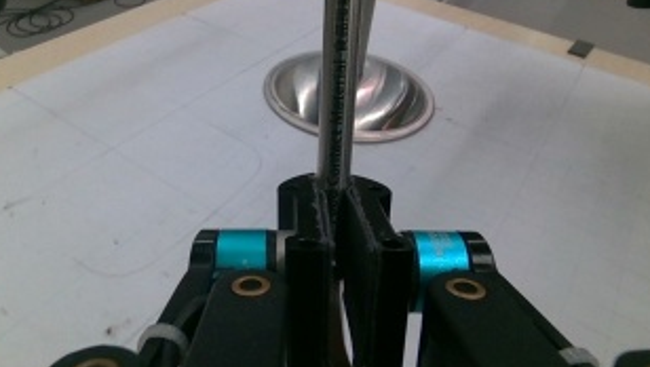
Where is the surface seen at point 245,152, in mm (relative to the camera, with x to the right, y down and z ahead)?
(-59, -22, 335)

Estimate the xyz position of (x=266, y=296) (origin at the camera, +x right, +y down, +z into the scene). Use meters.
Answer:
(-0.009, 0.017, 0.066)

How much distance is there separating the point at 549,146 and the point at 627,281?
0.132m

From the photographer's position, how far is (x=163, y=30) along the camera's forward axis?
1.528 feet

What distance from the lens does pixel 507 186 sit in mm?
341

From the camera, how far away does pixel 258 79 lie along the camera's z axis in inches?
16.32

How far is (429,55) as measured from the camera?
0.485 metres

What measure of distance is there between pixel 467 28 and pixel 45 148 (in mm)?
459

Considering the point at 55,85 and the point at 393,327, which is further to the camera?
the point at 55,85

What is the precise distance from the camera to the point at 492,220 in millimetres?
312

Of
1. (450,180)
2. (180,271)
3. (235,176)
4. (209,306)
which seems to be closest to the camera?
(209,306)

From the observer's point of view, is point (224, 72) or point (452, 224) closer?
point (452, 224)

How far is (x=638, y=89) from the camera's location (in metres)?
0.480

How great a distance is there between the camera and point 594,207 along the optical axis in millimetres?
336

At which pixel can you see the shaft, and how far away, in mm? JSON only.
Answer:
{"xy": [340, 74], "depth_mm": 89}

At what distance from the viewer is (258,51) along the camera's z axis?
0.453 meters

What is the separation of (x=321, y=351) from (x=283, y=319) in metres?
0.019
